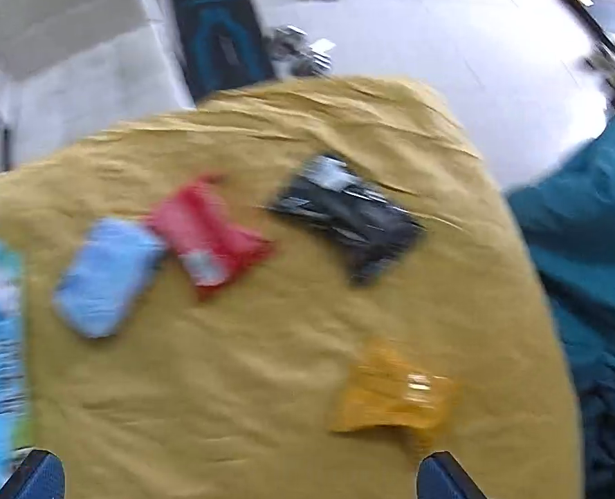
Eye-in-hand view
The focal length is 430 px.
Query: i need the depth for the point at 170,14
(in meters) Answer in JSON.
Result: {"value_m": 1.240}
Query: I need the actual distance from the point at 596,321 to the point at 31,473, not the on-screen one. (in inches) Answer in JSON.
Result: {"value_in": 21.9}
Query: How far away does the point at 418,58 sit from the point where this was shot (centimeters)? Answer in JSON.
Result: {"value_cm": 138.1}
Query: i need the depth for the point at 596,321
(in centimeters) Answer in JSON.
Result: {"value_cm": 43.3}
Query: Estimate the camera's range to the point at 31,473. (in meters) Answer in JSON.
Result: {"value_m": 0.076}
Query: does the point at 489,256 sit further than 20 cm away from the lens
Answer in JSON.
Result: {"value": true}
